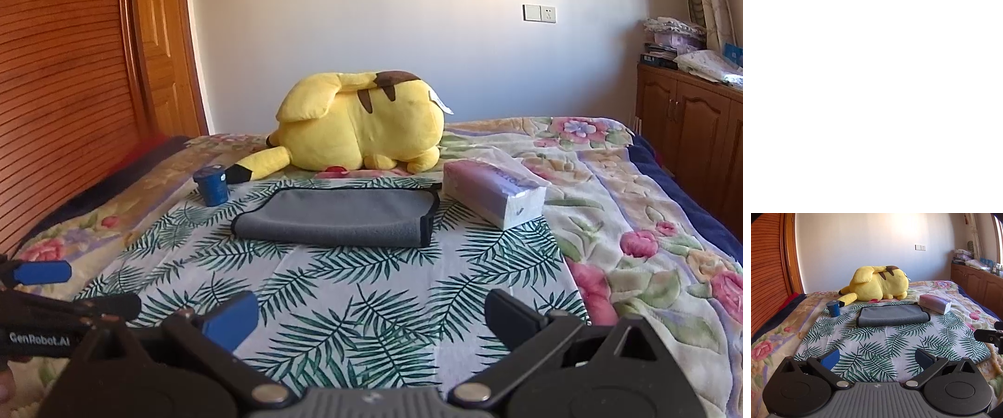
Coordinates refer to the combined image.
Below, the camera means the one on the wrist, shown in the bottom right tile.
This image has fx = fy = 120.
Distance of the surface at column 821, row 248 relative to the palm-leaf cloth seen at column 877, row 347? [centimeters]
176.4 centimeters or so.
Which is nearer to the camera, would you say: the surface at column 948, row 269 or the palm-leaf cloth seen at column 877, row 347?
It's the palm-leaf cloth seen at column 877, row 347.
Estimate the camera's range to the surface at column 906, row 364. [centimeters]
Its depth is about 28.5 centimeters.
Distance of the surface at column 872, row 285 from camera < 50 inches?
yes
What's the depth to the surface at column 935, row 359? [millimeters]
That's 93 millimeters.
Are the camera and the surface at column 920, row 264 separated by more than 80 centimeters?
yes
